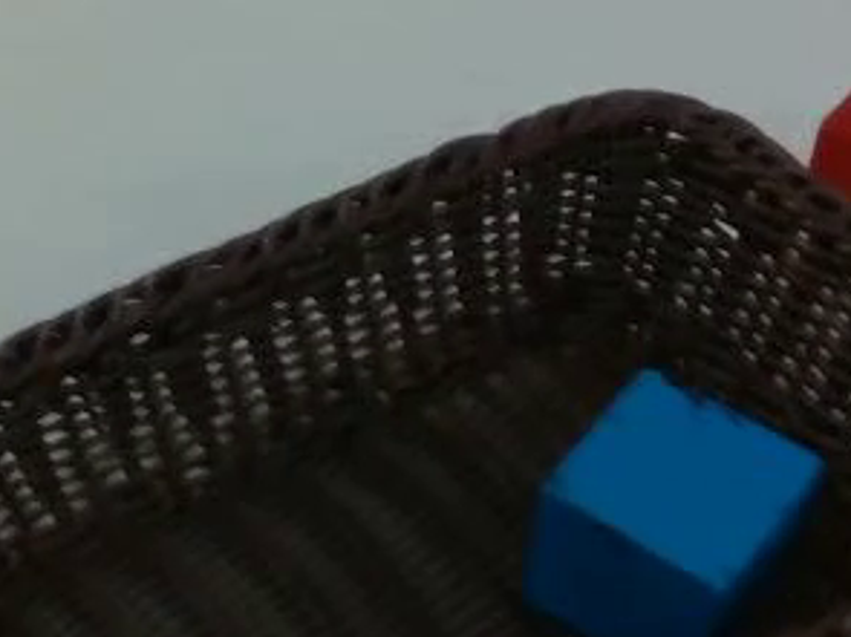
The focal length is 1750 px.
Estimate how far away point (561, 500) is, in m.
0.433
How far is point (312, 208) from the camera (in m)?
0.495
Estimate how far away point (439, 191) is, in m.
0.502
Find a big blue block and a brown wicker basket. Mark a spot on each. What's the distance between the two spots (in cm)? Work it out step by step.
Big blue block: at (676, 497), depth ≈ 42.9 cm
Brown wicker basket: at (171, 563), depth ≈ 49.0 cm
Gap across the image ≈ 12.5 cm
Depth gap = 49.0 - 42.9 = 6.1 cm
Distance = sqrt(gap across the image^2 + depth gap^2) = sqrt(12.5^2 + 6.1^2) = 13.9 cm
